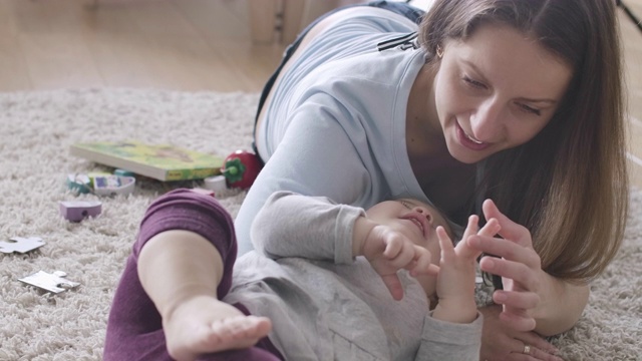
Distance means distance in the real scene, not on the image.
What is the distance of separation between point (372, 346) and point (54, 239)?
672 millimetres

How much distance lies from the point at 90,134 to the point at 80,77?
21.3 inches

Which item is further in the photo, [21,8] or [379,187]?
[21,8]

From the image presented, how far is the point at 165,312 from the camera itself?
0.70 m

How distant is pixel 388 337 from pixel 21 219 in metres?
0.76

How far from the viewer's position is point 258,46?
9.44ft

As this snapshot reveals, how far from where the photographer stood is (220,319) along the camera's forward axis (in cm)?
66

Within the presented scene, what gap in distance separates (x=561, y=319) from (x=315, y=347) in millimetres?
444

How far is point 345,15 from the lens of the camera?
158cm

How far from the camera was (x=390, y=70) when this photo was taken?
1.18 meters

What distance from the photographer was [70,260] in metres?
1.22

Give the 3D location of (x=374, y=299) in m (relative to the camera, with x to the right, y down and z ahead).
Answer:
(0.06, 0.13, 0.87)

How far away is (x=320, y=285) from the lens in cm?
83

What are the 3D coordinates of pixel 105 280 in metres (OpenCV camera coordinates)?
(-0.31, 0.14, 1.17)

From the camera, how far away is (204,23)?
121 inches

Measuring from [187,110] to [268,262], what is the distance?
1273mm

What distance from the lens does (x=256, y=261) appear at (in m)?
0.88

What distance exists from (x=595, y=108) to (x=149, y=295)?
60 centimetres

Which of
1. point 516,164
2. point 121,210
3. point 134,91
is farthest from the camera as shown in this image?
point 134,91

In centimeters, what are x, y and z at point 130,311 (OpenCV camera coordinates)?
(-19, 13, 80)

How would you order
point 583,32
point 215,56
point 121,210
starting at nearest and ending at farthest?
point 583,32, point 121,210, point 215,56

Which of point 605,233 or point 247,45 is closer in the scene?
point 605,233

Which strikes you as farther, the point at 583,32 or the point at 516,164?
the point at 516,164
